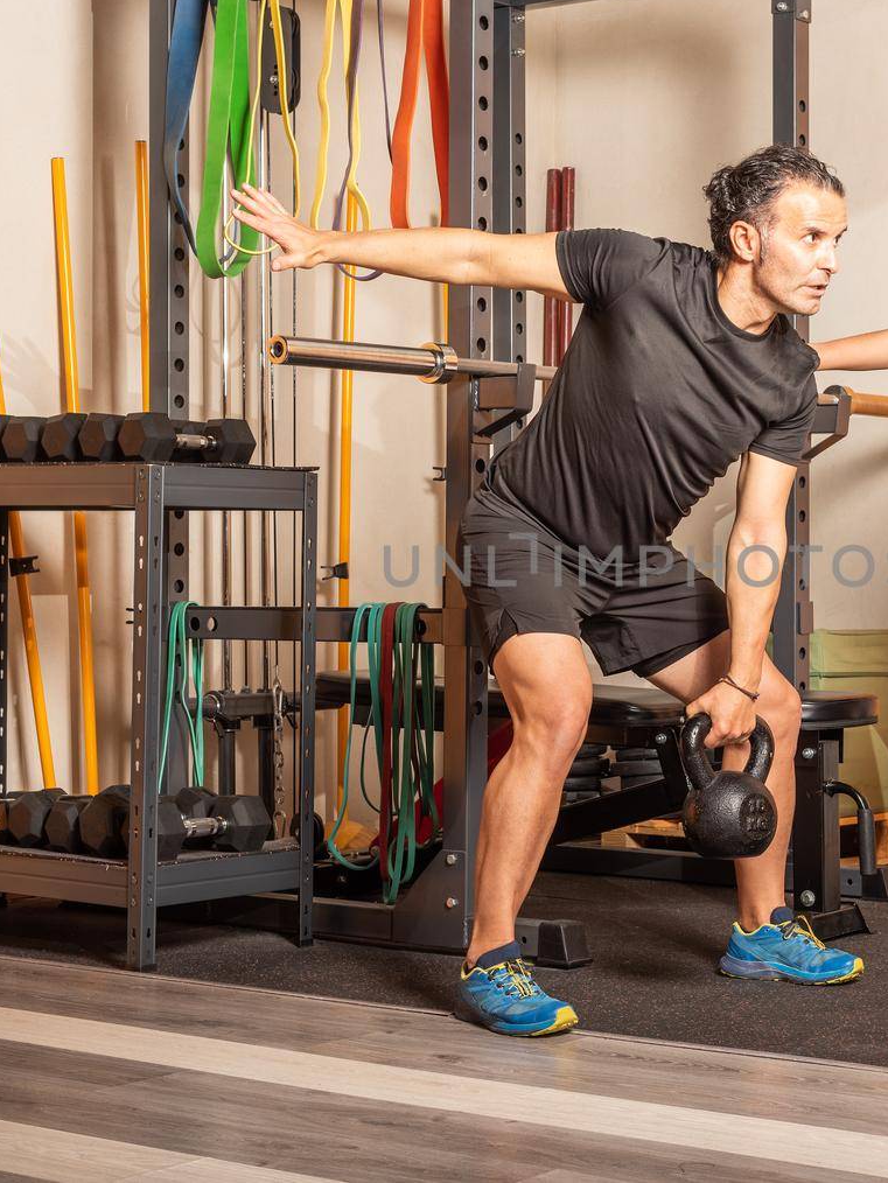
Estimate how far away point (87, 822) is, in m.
3.322
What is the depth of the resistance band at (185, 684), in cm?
357.6
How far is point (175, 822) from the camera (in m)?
3.303
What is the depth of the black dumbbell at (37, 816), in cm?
338.1
